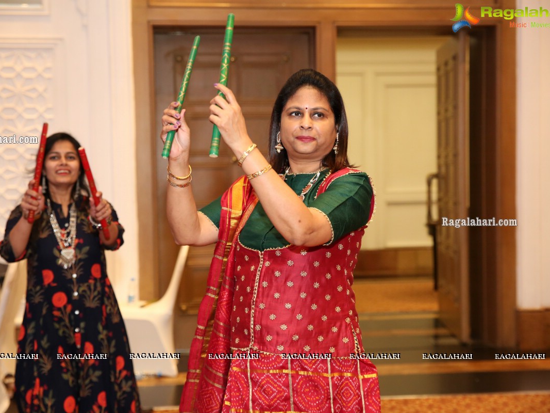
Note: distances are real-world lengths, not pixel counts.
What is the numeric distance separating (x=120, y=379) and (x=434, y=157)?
5589mm

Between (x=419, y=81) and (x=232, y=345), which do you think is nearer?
(x=232, y=345)

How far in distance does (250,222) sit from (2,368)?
2.48 meters

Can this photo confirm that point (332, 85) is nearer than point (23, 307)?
Yes

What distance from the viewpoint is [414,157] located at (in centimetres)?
752

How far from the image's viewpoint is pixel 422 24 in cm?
416

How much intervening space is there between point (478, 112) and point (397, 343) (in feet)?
5.73

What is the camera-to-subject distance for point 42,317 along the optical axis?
2587 millimetres

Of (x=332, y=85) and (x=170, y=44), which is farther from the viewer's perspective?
(x=170, y=44)

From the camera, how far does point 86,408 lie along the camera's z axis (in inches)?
103

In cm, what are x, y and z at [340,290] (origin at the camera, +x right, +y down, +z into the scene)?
(16, 20, 151)

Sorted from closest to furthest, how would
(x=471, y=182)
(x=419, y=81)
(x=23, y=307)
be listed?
(x=23, y=307), (x=471, y=182), (x=419, y=81)

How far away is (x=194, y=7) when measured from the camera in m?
4.01

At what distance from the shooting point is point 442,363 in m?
4.06

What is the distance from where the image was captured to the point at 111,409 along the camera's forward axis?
8.87 ft

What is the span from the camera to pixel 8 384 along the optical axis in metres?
3.41

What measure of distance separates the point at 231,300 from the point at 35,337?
1342 mm

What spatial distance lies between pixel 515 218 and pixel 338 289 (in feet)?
10.2

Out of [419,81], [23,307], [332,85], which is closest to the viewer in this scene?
[332,85]

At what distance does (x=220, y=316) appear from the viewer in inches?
62.4

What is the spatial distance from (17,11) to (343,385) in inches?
135

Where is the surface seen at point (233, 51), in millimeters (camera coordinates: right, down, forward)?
(-285, -1065, 4297)

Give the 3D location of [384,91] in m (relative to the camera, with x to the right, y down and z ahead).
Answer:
(1.29, -1.36, 7.39)
